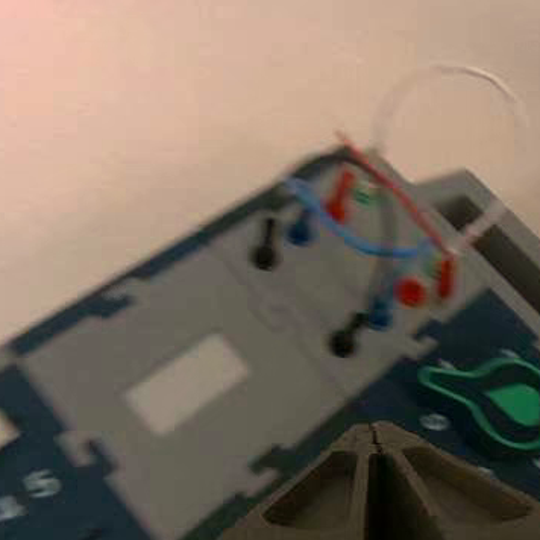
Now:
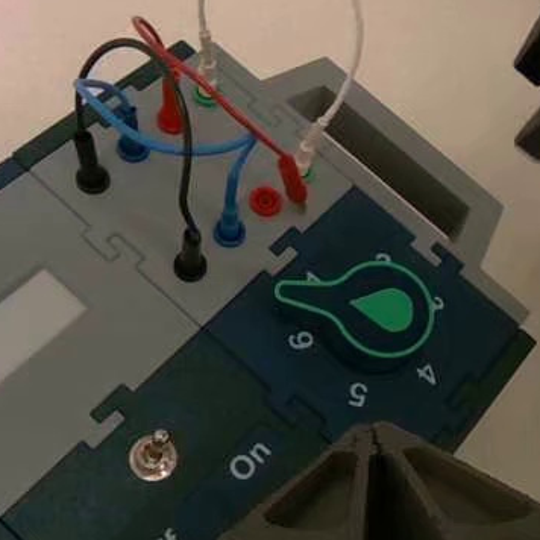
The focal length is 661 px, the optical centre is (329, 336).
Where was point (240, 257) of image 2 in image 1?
[386, 340]
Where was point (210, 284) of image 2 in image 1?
[358, 362]
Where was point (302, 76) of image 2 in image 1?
[445, 183]
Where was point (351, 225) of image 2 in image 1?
[483, 322]
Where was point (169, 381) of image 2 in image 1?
[317, 445]
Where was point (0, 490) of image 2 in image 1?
[167, 526]
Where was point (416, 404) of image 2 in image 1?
[534, 493]
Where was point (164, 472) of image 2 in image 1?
hidden
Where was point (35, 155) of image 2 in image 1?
[214, 230]
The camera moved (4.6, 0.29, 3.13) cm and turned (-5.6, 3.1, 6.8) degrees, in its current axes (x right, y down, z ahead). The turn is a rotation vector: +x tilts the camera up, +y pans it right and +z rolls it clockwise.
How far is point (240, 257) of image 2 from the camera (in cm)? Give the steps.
In image 1: (386, 340)
Lens distortion: small
Corrected for the turn = (386, 340) rotated by (5.6, -3.1, -6.8) degrees = (347, 271)
Shift in x = 347 - 240 = 107 px
Pixels from centre = 347 - 329 = 18 px
Depth = (focal length * move right - pixels from centre * move ahead) / shift = (661 * 4.6 - 18 * 3.13) / 107 = (3040.6 - 56.34) / 107 = 2984.26 / 107 = 27.9 cm
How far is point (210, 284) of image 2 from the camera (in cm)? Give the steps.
In image 1: (358, 362)
Lens distortion: small
Corrected for the turn = (358, 362) rotated by (5.6, -3.1, -6.8) degrees = (321, 296)
Shift in x = 321 - 210 = 111 px
Pixels from centre = 321 - 329 = -8 px
Depth = (focal length * move right - pixels from centre * move ahead) / shift = (661 * 4.6 - (-8) * 3.13) / 111 = (3040.6 - (-25.04)) / 111 = 3065.64 / 111 = 27.6 cm
